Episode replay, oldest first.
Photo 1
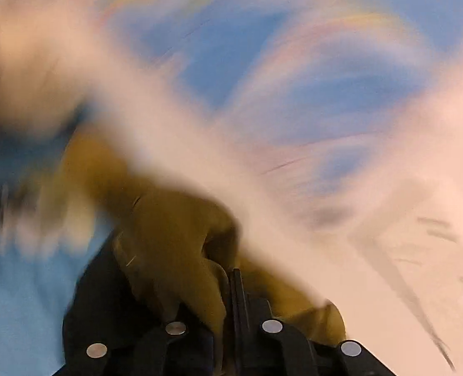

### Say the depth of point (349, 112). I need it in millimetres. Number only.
198

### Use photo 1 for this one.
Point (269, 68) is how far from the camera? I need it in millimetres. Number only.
235

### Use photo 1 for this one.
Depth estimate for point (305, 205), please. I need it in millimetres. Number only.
231

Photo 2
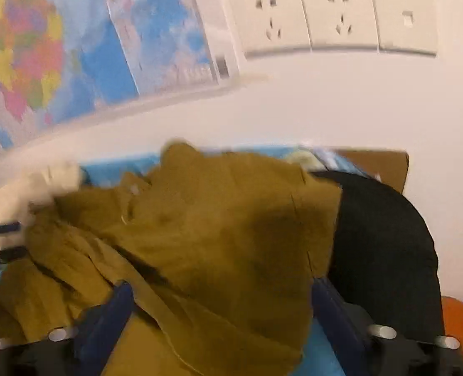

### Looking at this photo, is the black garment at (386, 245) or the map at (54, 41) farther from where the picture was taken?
map

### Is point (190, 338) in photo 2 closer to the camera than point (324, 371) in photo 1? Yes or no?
no

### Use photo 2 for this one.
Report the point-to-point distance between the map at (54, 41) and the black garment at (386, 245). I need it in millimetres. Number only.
580

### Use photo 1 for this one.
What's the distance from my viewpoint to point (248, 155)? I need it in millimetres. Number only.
245

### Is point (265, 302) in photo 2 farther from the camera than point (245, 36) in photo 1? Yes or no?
no

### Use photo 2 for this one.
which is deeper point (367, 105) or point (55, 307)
point (367, 105)

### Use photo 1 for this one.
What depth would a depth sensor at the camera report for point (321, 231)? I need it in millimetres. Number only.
229

